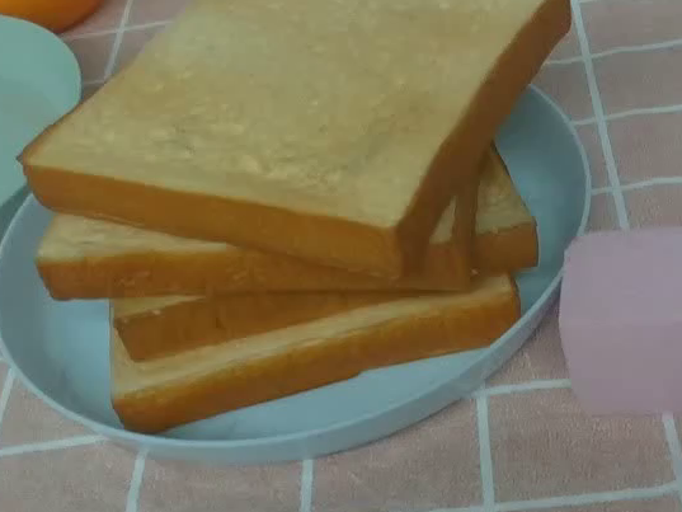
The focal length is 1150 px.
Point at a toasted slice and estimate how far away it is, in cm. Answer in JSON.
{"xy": [201, 383], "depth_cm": 36.0}
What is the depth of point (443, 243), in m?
0.329
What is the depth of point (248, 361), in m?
0.359
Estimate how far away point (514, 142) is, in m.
0.429
